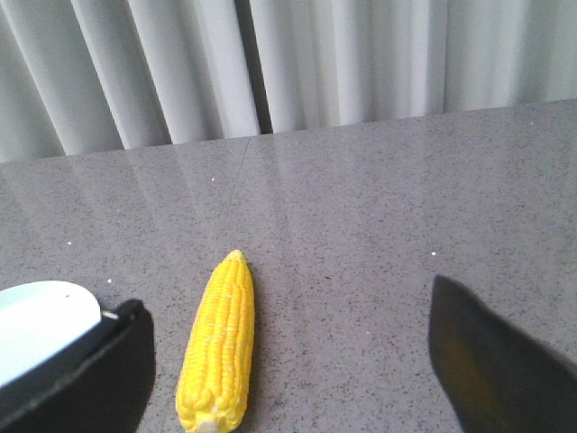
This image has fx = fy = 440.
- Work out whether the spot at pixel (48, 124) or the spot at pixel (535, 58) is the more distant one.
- the spot at pixel (48, 124)
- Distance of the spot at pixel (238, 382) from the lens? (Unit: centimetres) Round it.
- ~30 centimeters
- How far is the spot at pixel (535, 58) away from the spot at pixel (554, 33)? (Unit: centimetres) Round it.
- ~4 centimeters
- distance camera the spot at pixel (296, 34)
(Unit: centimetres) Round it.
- ~69 centimeters
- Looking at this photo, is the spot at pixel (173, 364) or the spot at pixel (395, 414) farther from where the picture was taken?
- the spot at pixel (173, 364)
